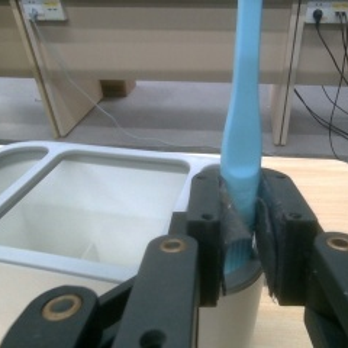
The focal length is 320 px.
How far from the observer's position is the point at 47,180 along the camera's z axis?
0.553 ft

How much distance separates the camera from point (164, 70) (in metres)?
1.48

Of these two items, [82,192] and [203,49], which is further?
[203,49]

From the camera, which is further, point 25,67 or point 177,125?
point 177,125

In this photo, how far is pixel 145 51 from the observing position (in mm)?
1442

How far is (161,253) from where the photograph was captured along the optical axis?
6.8 cm

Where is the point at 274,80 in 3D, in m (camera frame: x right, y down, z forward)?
(0.470, -0.436, 1.423)

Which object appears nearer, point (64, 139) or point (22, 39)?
point (22, 39)

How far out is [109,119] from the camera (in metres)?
1.95

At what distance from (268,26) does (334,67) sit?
1.149 ft

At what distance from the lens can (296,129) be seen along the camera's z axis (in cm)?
173.9

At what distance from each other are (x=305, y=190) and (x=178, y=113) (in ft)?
5.58

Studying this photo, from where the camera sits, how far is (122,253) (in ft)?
0.69

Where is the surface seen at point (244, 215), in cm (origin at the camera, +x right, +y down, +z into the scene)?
(2.1, 1.2, 9.1)

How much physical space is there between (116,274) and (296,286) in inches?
1.99

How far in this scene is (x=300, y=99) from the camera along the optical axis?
192.9 cm

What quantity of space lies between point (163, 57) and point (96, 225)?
1.36m
